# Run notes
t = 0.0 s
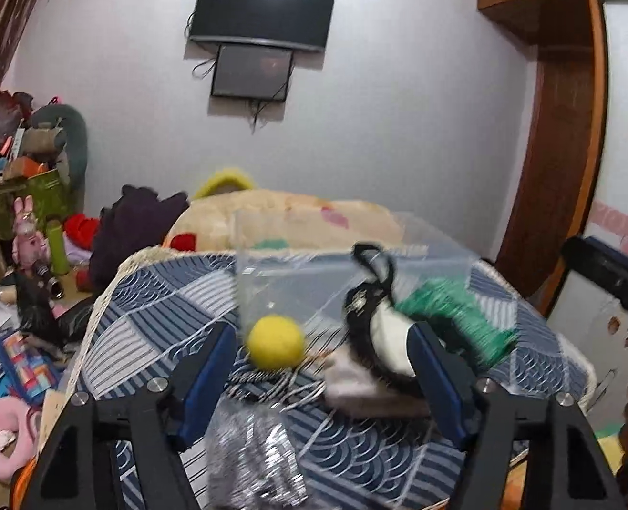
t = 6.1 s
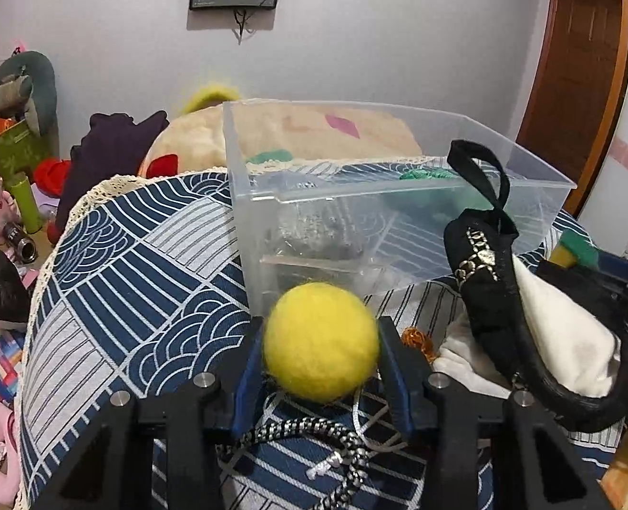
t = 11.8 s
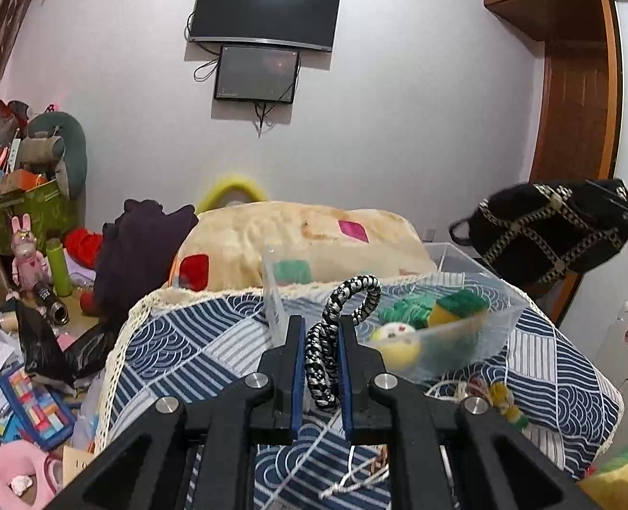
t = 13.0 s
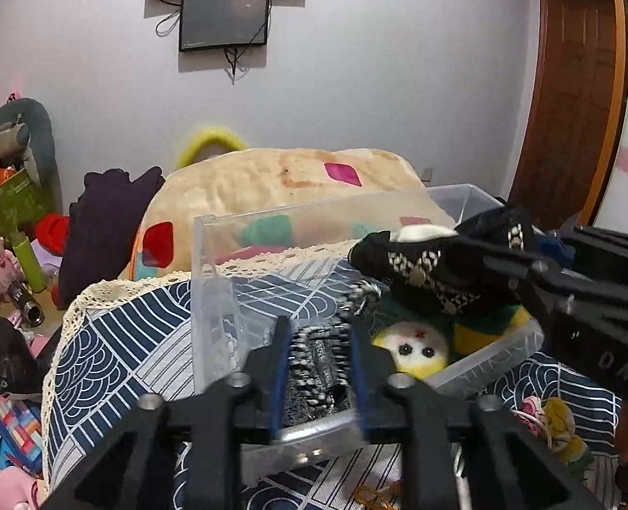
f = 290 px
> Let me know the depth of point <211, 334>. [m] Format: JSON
{"answer_m": 0.13}
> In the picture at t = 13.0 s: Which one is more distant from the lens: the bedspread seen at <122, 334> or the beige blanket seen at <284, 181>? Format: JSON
{"answer": "beige blanket"}
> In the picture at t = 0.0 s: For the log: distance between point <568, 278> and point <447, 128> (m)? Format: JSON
{"answer_m": 1.21}
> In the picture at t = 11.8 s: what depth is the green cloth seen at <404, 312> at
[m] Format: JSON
{"answer_m": 0.31}
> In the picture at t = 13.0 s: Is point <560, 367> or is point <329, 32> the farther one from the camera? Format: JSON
{"answer": "point <329, 32>"}
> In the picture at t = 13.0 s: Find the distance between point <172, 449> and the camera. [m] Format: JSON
{"answer_m": 0.06}
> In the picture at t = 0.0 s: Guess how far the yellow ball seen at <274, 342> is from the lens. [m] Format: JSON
{"answer_m": 0.22}
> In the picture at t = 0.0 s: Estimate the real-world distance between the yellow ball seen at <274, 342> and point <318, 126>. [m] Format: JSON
{"answer_m": 1.52}
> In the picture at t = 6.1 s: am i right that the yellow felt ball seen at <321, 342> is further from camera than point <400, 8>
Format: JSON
{"answer": false}
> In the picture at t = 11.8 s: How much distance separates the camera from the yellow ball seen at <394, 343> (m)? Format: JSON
{"answer_m": 0.20}
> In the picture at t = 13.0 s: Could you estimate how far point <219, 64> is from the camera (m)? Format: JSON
{"answer_m": 1.09}
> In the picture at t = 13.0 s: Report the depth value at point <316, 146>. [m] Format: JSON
{"answer_m": 1.46}
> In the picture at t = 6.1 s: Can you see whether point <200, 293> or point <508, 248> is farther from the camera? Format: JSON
{"answer": "point <200, 293>"}
